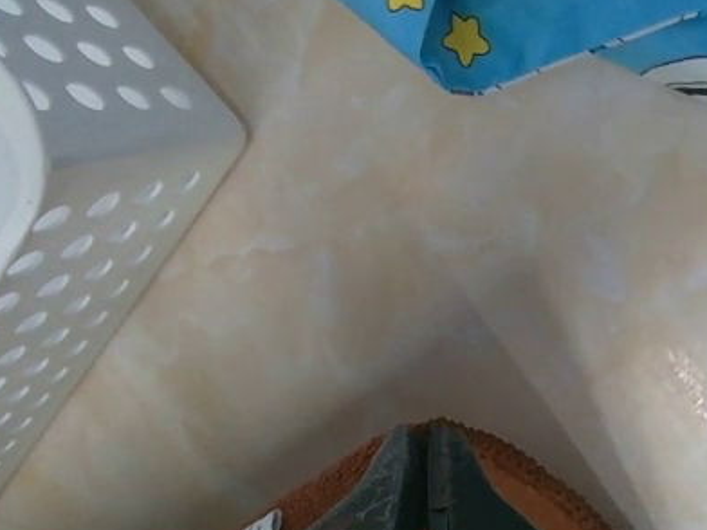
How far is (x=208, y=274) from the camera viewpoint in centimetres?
25.4

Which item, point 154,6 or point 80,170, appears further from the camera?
point 154,6

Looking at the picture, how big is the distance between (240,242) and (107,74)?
6.6cm

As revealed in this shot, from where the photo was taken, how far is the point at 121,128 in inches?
7.29

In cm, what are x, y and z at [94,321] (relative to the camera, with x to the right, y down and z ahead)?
(-7.9, 1.8, 25.1)

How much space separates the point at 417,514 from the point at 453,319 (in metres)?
0.12

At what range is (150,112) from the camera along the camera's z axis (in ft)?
0.65

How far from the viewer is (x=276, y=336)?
9.73 inches

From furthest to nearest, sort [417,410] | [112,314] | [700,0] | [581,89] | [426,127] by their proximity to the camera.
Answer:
[112,314]
[417,410]
[426,127]
[581,89]
[700,0]

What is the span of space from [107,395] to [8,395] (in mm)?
48

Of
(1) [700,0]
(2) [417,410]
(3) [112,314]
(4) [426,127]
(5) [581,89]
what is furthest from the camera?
(3) [112,314]

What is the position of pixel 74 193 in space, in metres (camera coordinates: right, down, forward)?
(-0.058, -0.015, 0.175)

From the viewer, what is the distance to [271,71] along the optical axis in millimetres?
226

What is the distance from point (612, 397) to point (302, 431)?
10.1 centimetres

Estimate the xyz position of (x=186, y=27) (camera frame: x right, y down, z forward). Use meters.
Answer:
(-0.046, -0.067, 0.236)

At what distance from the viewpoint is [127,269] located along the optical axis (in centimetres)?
23.6

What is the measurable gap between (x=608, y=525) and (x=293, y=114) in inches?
5.74

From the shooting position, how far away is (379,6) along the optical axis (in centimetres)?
17.9

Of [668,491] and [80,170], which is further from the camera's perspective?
[668,491]

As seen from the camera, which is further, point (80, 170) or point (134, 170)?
point (134, 170)

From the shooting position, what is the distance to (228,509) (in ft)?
0.90

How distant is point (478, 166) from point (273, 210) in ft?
0.22

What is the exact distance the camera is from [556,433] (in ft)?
0.69
